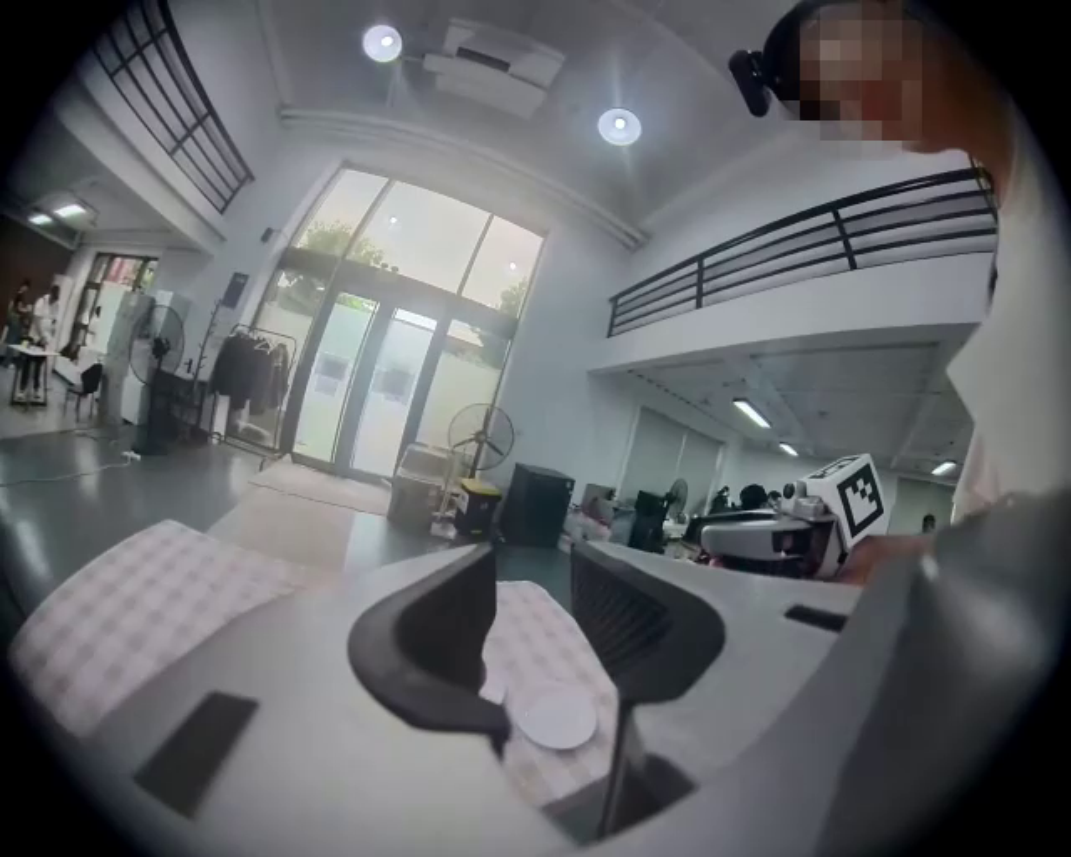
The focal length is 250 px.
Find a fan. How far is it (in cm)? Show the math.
Pixel: (481, 429)
Edge pixels: (461, 410), (502, 463)
Span in pixels = √((502 - 461)² + (463 - 410)²) = 67 px
Real span ≈ 83.1 cm
Depth = focal length × real span / span in pixels = 250 × 83.1 / 67 = 310.1 cm
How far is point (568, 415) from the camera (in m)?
3.60
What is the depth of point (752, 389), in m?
2.64
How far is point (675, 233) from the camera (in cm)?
280.3
